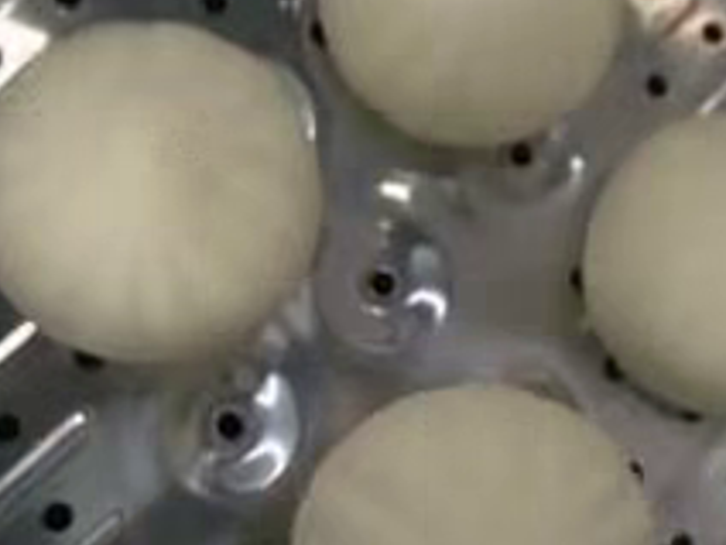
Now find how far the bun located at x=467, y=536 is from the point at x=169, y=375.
3.2 in
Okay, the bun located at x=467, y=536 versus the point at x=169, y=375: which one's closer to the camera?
the bun located at x=467, y=536
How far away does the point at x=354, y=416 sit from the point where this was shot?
10.5 in
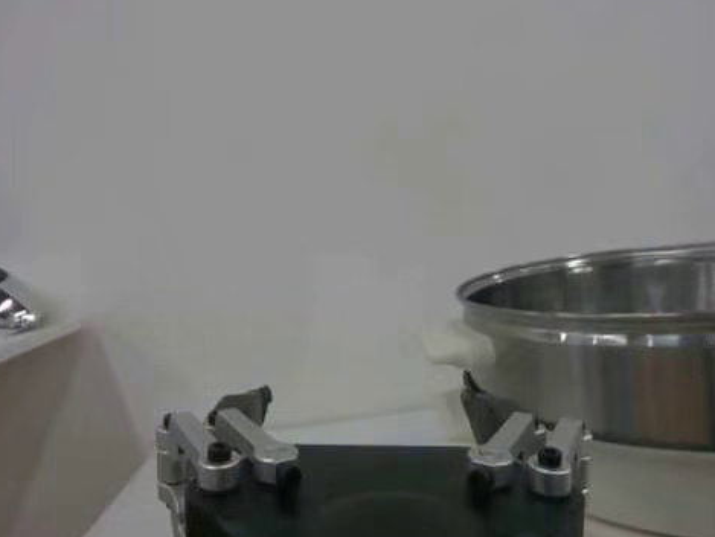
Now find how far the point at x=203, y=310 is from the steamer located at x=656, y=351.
23.3 in
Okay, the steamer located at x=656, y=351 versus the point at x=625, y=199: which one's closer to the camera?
the steamer located at x=656, y=351
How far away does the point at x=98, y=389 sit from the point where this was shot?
28.9 in
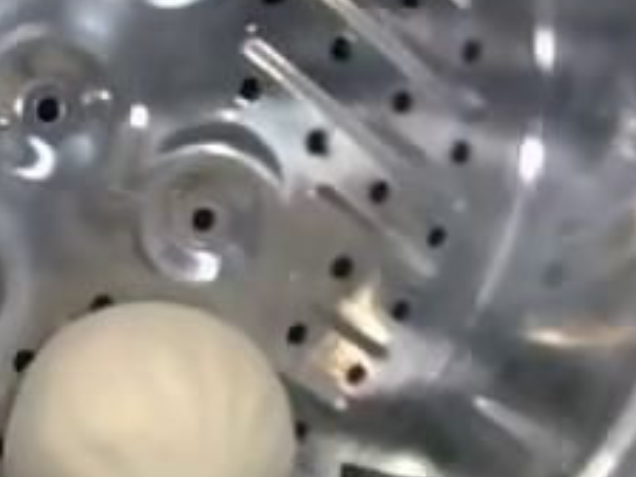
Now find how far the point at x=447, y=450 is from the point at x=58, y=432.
4.4 in
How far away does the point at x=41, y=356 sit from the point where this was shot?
9.4 in
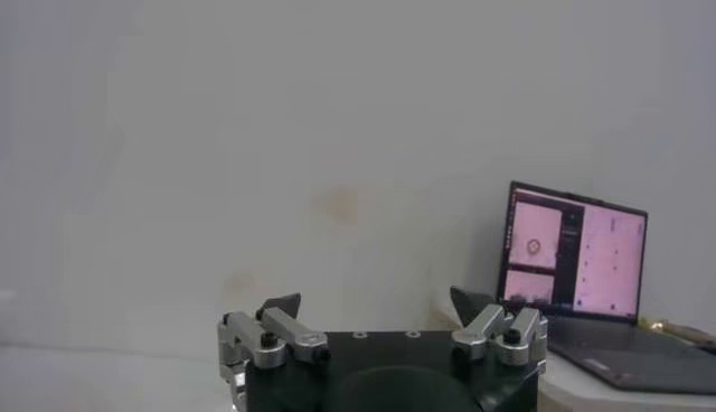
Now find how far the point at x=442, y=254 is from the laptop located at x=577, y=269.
10.5 in
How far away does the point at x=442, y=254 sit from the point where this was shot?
29.5 in
